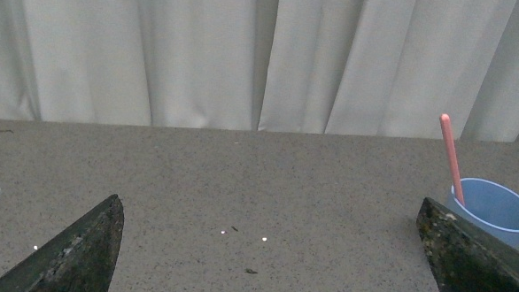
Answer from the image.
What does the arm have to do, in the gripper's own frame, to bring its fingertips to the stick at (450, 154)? 0.214m to the right, 0.123m down, 0.232m forward
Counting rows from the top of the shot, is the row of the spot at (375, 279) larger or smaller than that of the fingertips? larger
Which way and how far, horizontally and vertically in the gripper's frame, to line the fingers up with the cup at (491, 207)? 0.288m to the right, 0.198m down
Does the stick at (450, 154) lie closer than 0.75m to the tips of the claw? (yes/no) yes
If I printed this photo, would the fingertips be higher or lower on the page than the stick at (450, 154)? lower
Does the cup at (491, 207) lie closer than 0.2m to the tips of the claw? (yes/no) no
